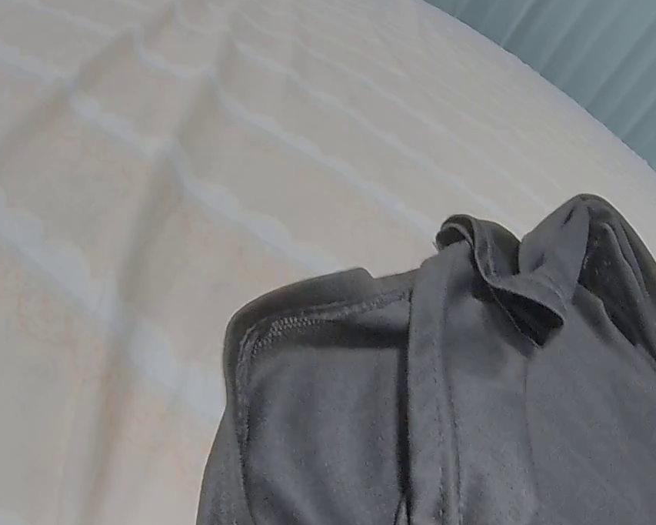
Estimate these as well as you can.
Prompt: Figure out whether the spot at column 502, row 313 or the spot at column 420, row 492 is nearer the camera.
Response: The spot at column 420, row 492 is nearer.

Prompt: Figure out whether the spot at column 91, row 302 or the spot at column 381, row 516 is nearer the camera.
Response: The spot at column 381, row 516 is nearer.

Prompt: Figure out whether the spot at column 407, row 148 or the spot at column 636, row 417 is nearer the camera.
Response: The spot at column 636, row 417 is nearer.

Prompt: How far off is the spot at column 381, row 516 from the spot at column 407, row 148?
Response: Around 24.8 centimetres.

Prompt: Find the depth of the spot at column 408, row 290.
Response: The depth is 16.3 centimetres.

